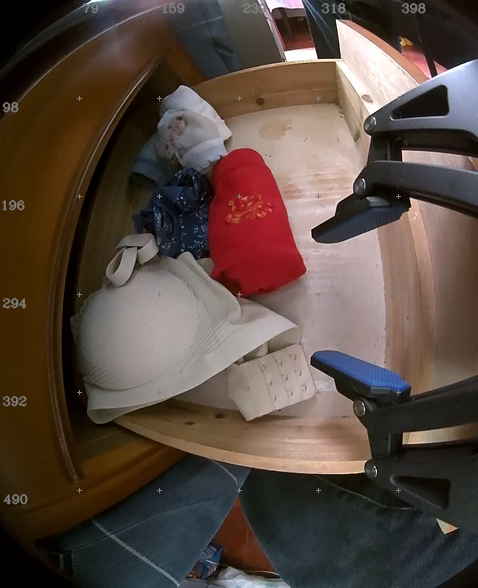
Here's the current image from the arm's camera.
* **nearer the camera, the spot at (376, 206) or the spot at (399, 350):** spot at (376, 206)
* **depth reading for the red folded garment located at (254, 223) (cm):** 13.7
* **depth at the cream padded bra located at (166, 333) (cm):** 14.0
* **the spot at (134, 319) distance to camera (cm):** 14.0
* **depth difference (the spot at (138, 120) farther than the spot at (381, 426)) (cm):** 13.2
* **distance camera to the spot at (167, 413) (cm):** 15.0
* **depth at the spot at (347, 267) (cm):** 15.6
